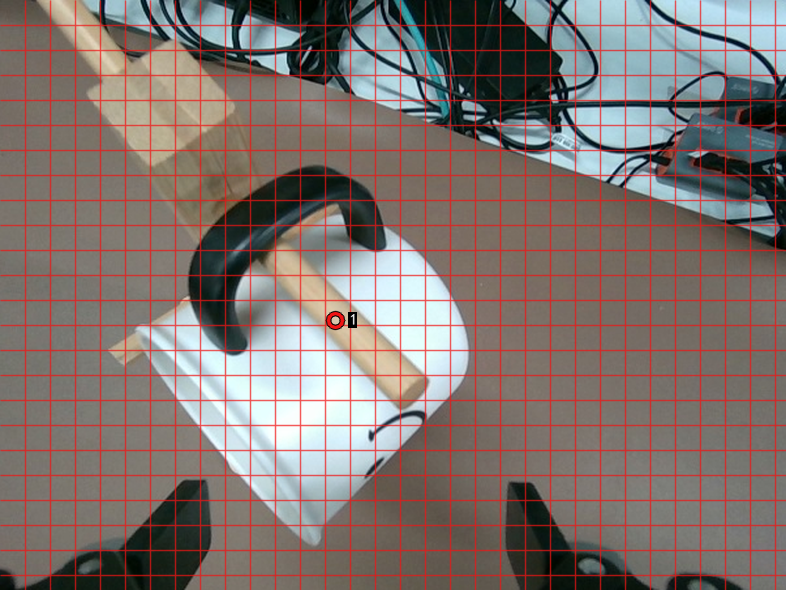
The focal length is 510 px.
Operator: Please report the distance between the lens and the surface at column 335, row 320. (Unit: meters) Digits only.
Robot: 0.117
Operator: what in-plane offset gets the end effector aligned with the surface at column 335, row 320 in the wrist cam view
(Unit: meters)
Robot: 0.002 left, 0.066 up
